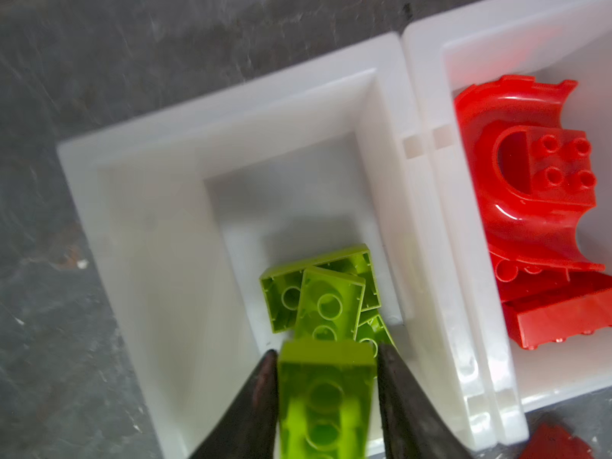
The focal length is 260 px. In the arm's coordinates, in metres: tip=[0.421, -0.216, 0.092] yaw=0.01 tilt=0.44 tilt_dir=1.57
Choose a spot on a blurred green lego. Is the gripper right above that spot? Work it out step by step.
Blurred green lego: pixel (326, 397)
Spot straight below the gripper: (329, 365)
Offset right in the picture ≈ -0.001 m
Offset up in the picture ≈ -0.002 m
Picture right, in the arm's axes = (cos(yaw), sin(yaw)) = (cos(0.01), sin(0.01)) = (1.000, 0.010)
Picture up, in the arm's axes = (-sin(yaw), cos(yaw)) = (-0.010, 1.000)
Move = offset right · picture right + offset up · picture up = -0.001 · (1.000, 0.010) + (-0.002) · (-0.010, 1.000) = (-0.001, -0.002) m
Goal = tip + move = (0.421, -0.216) + (-0.001, -0.002) = (0.420, -0.218) m
Distance to move = √((-0.001)² + (-0.002)²) = 0.002 m
Lined up (within 0.02 m)? 0.002 < 0.02, so yes
